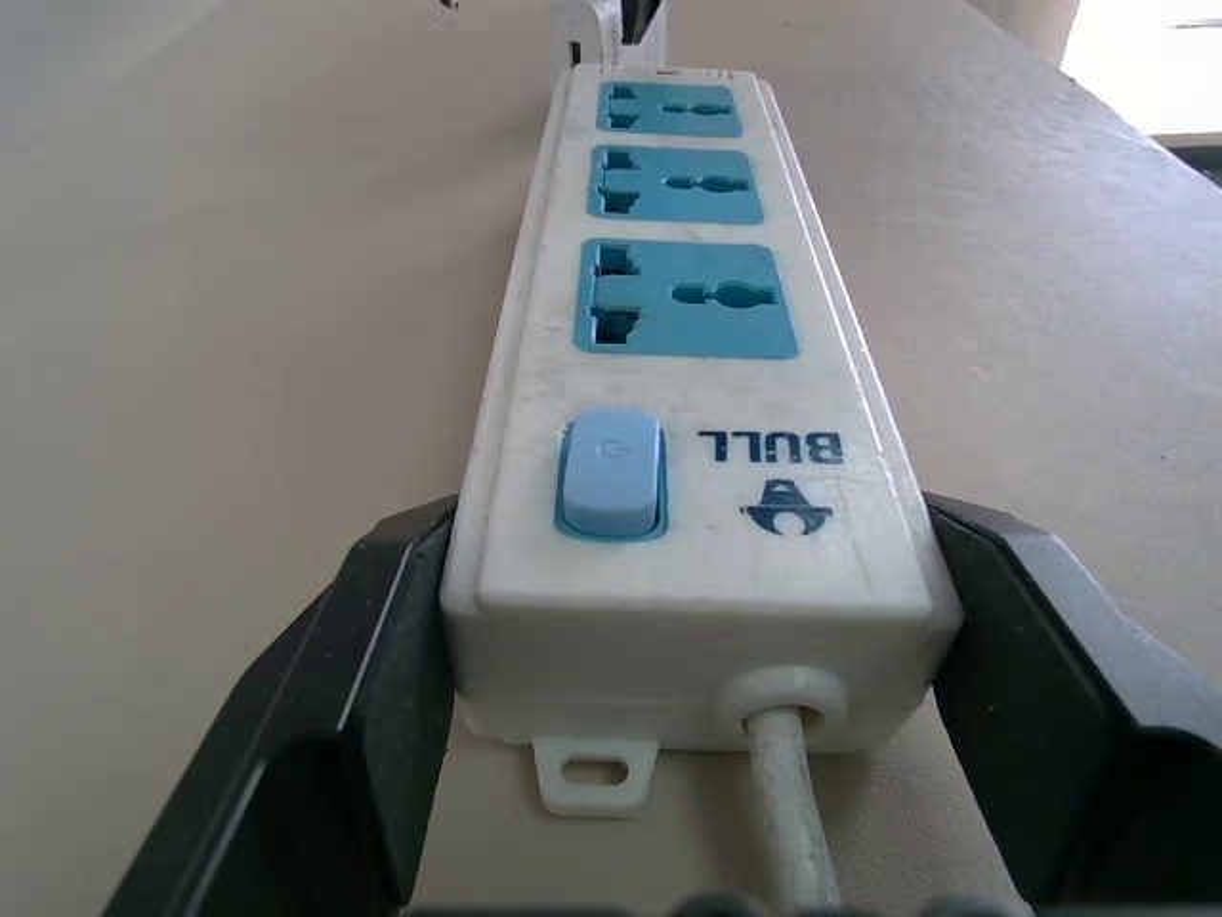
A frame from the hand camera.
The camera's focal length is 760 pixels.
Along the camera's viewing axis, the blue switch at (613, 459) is eighty-seven millimetres out.
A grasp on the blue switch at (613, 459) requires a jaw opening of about twelve millimetres.
